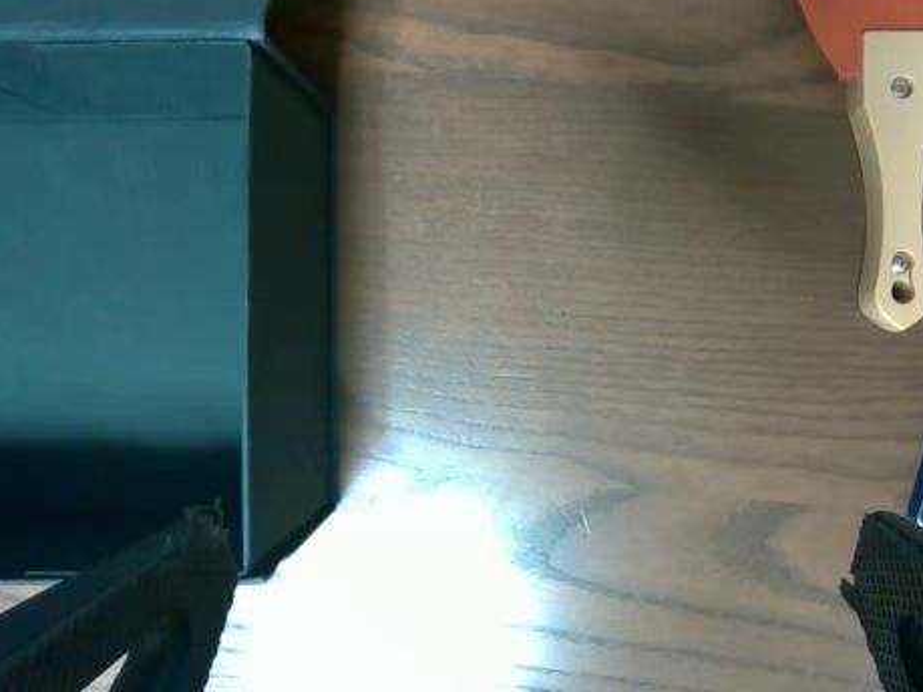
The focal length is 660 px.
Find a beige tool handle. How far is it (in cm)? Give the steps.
Position in the image: (893, 89)
Endpoints: (894, 33), (894, 330)
Size in the image = 330 − 33 = 297 px
Actual size ≈ 12.7 cm
Distance = focal length × actual size ÷ size in the image = 660 × 12.7 ÷ 297 = 28.2 cm
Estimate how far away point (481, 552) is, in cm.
29.5
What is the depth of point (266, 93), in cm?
22.8
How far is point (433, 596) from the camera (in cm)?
29.6
